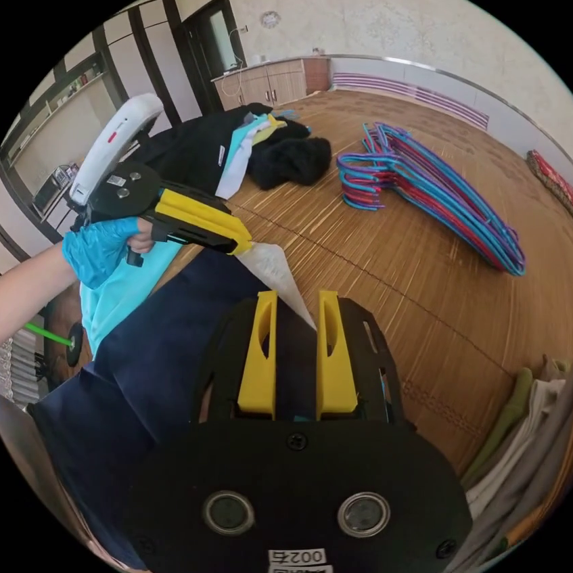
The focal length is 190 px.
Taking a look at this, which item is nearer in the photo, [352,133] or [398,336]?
[398,336]

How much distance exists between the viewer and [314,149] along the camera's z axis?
34.3 cm

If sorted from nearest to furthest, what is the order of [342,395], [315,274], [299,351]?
[342,395], [299,351], [315,274]

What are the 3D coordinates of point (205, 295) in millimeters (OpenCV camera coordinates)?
(-117, 12, 264)

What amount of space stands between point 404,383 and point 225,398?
8.09 inches

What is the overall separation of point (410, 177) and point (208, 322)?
0.396m

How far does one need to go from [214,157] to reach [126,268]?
29.9 centimetres

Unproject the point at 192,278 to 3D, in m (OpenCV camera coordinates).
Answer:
(-0.150, -0.014, 0.283)

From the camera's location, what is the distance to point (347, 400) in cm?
5.9

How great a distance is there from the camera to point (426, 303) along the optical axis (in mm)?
222

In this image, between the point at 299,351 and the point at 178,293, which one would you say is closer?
the point at 299,351

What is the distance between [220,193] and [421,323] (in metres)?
0.442

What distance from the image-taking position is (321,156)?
352 millimetres

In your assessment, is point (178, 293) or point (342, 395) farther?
point (178, 293)

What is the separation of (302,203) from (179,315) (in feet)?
0.953

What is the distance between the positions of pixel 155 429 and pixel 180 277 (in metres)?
0.240

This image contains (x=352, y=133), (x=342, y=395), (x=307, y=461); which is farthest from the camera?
(x=352, y=133)

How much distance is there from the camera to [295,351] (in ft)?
0.682

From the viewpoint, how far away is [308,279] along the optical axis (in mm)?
267

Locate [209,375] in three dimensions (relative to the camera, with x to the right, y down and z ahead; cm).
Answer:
(-3.1, 3.5, 6.7)

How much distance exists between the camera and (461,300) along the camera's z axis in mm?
214

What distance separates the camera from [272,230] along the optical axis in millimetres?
324

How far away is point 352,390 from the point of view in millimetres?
62
